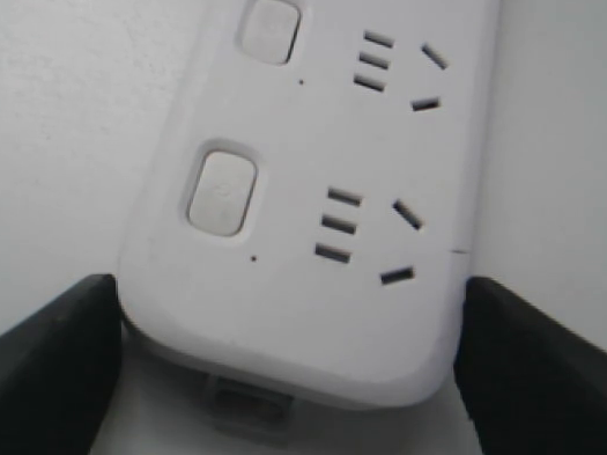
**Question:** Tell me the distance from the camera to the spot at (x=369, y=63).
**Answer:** about 4.7 inches

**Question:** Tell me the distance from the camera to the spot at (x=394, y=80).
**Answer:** about 4.6 inches

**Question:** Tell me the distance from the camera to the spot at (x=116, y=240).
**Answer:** about 5.2 inches

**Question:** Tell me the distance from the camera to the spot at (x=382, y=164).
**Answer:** about 4.4 inches

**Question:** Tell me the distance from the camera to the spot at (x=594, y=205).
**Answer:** about 6.4 inches

